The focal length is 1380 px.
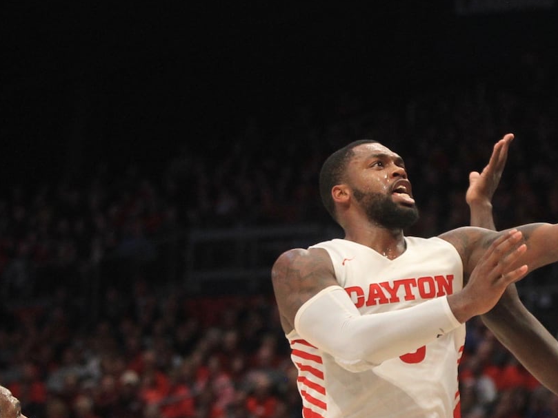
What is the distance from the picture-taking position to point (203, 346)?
46.9 feet

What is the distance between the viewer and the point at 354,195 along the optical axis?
4255 millimetres

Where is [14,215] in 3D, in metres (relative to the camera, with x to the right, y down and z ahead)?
(-3.94, 0.09, 21.16)

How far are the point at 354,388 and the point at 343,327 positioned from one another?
0.37m

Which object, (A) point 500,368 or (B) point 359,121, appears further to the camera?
(B) point 359,121

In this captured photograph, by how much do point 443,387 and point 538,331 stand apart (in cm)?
33

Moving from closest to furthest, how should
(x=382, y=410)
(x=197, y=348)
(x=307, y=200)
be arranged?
(x=382, y=410), (x=197, y=348), (x=307, y=200)

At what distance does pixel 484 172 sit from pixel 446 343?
2.59ft

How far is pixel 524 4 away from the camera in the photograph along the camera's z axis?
2240 cm

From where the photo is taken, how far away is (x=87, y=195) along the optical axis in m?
21.0

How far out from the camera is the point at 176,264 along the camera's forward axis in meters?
17.2

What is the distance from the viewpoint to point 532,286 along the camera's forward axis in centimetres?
1369

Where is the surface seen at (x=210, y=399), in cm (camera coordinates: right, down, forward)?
(-64, 179, 1307)

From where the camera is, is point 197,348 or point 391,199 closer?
point 391,199

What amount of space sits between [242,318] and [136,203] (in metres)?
5.57

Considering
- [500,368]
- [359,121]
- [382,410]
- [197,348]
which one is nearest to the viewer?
[382,410]

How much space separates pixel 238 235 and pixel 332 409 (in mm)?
12582

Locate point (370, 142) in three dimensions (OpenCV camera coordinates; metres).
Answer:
(0.29, -0.21, 4.34)

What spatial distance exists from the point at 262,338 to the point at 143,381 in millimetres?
1273

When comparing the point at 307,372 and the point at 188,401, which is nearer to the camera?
the point at 307,372

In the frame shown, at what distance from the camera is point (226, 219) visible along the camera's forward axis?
57.2ft

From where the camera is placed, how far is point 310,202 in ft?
57.4

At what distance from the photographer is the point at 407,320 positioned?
3.55 meters
